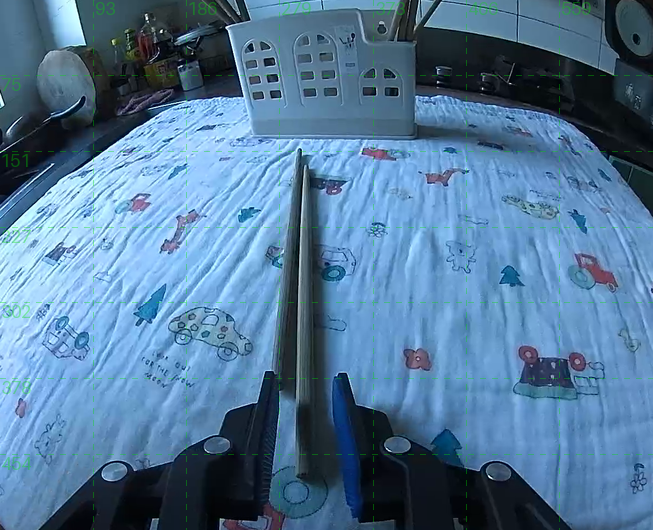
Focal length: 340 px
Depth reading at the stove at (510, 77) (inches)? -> 26.6 inches.
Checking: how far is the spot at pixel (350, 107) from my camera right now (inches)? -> 12.8 inches.
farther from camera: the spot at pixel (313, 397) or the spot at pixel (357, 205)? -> The spot at pixel (357, 205).
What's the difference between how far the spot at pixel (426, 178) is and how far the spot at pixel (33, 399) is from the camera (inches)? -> 5.2 inches.
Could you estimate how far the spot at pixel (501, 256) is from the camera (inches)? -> 7.5 inches.
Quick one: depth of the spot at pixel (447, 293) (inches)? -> 6.7 inches.
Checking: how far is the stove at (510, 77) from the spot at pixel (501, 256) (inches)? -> 30.7 inches.
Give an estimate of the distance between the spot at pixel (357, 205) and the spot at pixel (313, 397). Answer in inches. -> 5.8 inches.
